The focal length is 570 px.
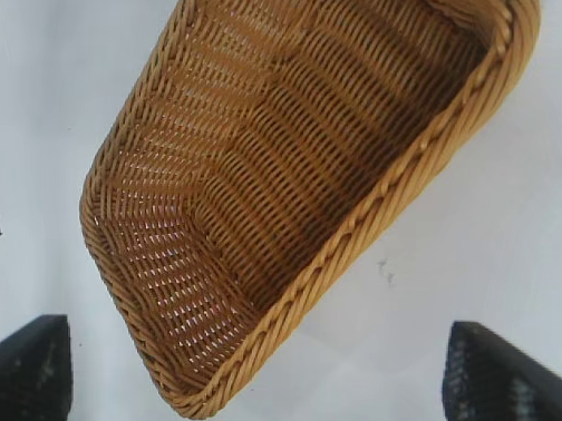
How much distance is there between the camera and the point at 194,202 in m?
0.431

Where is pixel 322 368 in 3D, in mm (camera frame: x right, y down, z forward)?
(26, 98, 357)

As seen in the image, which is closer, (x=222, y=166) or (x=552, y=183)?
(x=552, y=183)

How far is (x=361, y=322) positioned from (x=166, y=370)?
11.7 cm

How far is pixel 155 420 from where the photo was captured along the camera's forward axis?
1.498 feet

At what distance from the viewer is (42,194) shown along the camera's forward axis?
58.1cm

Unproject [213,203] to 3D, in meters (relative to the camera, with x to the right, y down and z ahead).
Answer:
(-0.050, -0.005, 0.419)

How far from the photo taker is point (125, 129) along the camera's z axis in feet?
1.176

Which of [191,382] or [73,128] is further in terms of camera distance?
[73,128]

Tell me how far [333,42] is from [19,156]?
40.9 cm

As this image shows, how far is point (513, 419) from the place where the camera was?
9.7 centimetres

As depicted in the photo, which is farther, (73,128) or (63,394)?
(73,128)

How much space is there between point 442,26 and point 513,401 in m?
0.263

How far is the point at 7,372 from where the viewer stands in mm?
91

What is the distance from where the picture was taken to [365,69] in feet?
1.133

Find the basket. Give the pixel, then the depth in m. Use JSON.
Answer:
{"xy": [311, 167], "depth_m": 0.366}

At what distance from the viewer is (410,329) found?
32.3 cm

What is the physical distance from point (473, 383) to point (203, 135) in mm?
308
